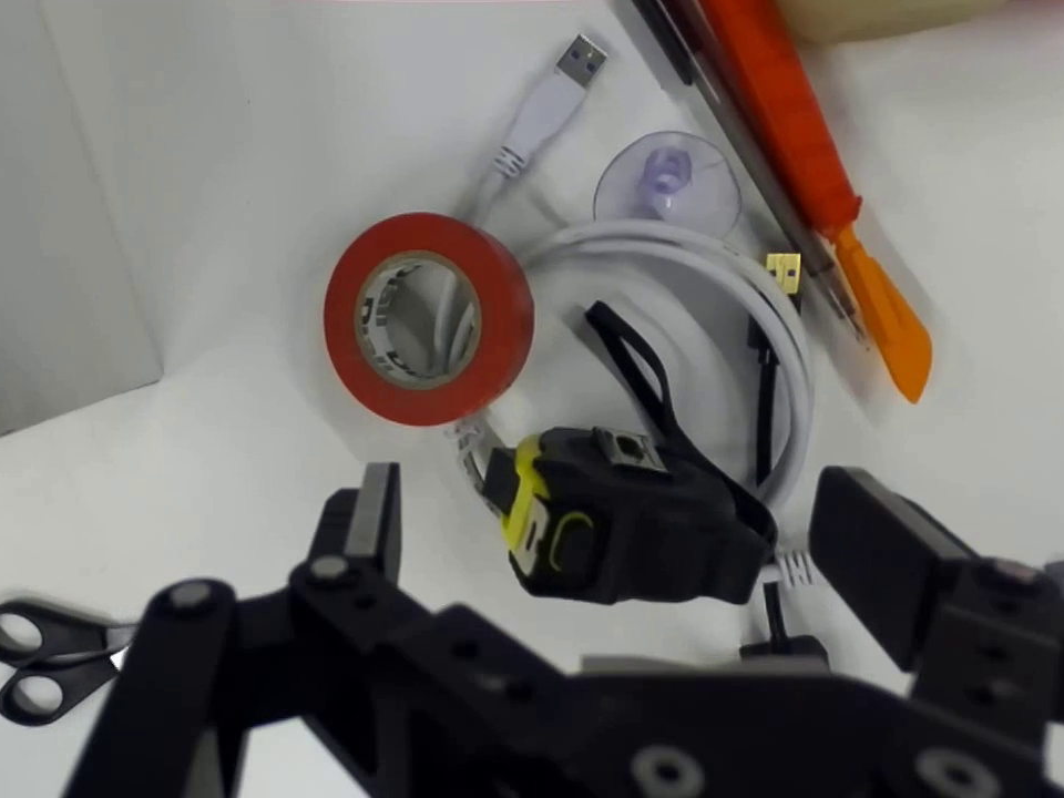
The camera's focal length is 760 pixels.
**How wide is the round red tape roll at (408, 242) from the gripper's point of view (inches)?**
about 2.7 inches

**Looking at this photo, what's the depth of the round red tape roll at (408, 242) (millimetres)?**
about 232 millimetres

